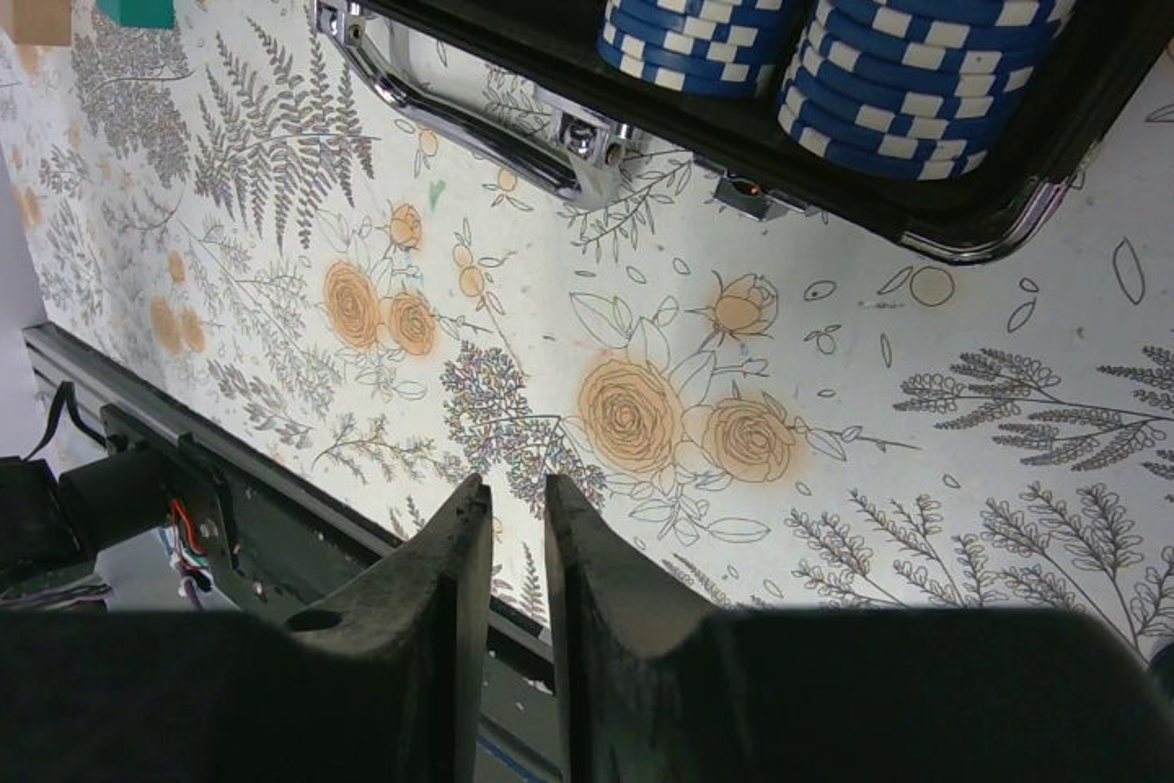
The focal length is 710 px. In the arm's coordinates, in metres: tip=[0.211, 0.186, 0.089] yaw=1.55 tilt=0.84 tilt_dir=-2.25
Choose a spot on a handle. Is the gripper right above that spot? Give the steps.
Handle: pixel (594, 142)
Going straight down, the gripper lands at: (712, 377)
Error right in the picture: about -0.022 m
Error up in the picture: about 0.066 m
Picture right, in the arm's axes = (cos(yaw), sin(yaw)) = (cos(1.55), sin(1.55)) = (0.021, 1.000)
Picture up, in the arm's axes = (-sin(yaw), cos(yaw)) = (-1.000, 0.021)
Move = error right * picture right + error up * picture up = -0.022 * (0.021, 1.000) + 0.066 * (-1.000, 0.021) = (-0.066, -0.021) m
Goal = tip + move = (0.211, 0.186) + (-0.066, -0.021) = (0.145, 0.165) m
Length of the move = sqrt((-0.066)^2 + (-0.021)^2) = 0.069 m
Lined up (within 0.02 m)? 0.069 >= 0.02, so no
